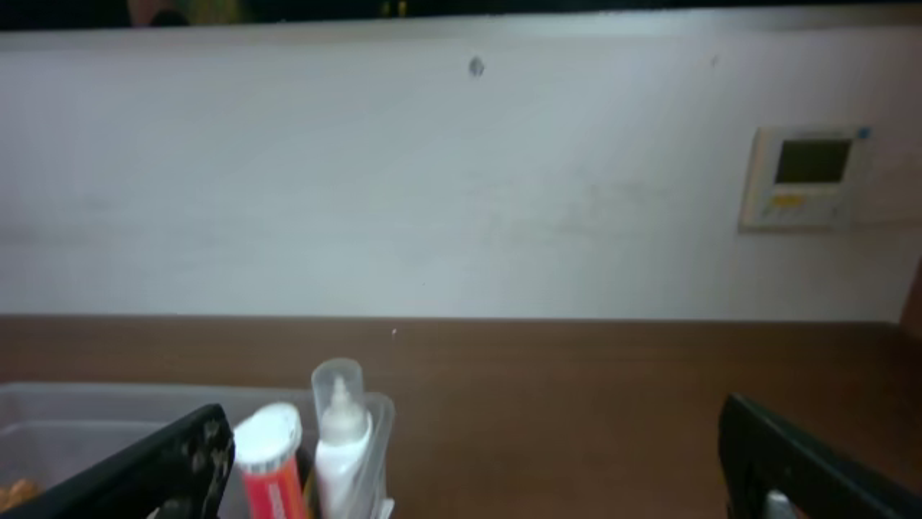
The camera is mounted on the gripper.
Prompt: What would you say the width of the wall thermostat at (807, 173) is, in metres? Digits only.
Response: 0.135

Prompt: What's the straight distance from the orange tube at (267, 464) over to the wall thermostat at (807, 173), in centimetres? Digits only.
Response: 65.4

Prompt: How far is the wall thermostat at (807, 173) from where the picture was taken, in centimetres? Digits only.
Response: 56.6

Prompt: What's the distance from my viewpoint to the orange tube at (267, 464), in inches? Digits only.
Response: 9.1

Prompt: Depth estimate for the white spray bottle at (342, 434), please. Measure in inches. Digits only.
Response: 11.5

